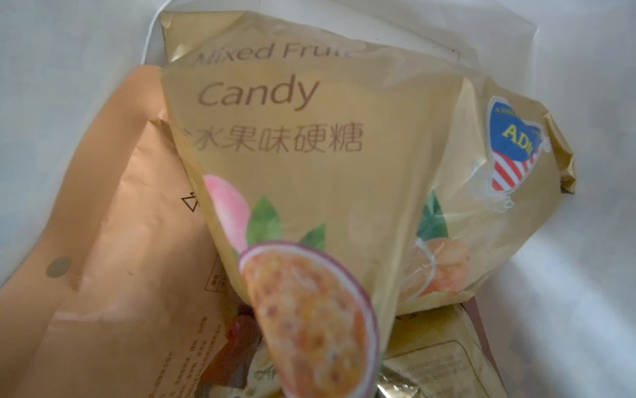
| pixel (109, 311) distance to camera (inches) | 5.1 |
| pixel (109, 311) ↔ pixel (188, 78) distance (inches) | 4.4 |
| pixel (474, 96) distance to camera (inches) | 2.6 |
| distance from camera to pixel (245, 122) (inches) | 2.7 |
| measured depth of pixel (174, 92) (inches) | 2.9 |
| pixel (174, 92) to pixel (245, 122) straight line (inches) | 0.9 |
| depth of pixel (188, 78) (inches) | 3.0 |
